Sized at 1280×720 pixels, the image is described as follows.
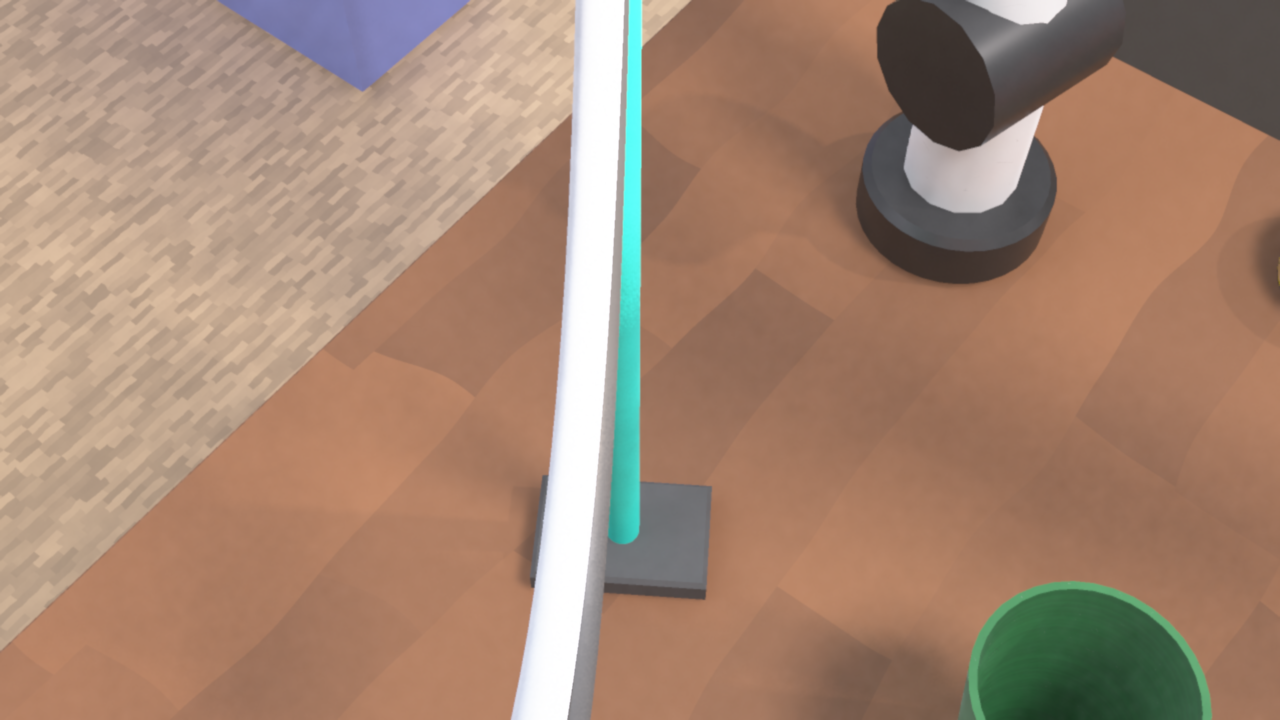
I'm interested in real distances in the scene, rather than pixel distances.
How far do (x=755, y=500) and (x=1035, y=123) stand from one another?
0.216 m

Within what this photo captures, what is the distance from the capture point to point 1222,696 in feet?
2.054

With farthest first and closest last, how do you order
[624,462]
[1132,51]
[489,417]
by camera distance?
[1132,51] > [489,417] > [624,462]

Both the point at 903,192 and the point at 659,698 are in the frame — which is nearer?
the point at 659,698

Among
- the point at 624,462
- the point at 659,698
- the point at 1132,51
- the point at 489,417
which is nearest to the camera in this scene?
the point at 624,462

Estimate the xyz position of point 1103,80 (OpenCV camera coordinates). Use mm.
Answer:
(254, -153, 814)

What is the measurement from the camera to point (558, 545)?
336 millimetres

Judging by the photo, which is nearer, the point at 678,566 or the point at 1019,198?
the point at 678,566

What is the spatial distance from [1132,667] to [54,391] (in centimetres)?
124.0

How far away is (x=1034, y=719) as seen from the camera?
60.8 cm

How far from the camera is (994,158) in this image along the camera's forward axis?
68.7cm

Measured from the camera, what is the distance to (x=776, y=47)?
0.827 meters

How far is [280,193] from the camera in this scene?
5.411 feet

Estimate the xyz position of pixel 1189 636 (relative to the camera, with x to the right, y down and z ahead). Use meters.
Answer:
(0.237, 0.119, 0.641)

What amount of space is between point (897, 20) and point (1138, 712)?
303 mm

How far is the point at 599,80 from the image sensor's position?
34.5cm

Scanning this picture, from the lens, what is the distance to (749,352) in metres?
0.718

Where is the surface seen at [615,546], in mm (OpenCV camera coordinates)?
(-11, 81, 646)

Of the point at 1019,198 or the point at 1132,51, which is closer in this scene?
the point at 1019,198

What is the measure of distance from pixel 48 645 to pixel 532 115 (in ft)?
3.790

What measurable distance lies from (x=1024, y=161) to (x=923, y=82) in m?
0.087

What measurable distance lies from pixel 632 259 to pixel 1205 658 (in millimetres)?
333

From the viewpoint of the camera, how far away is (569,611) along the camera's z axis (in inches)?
12.80
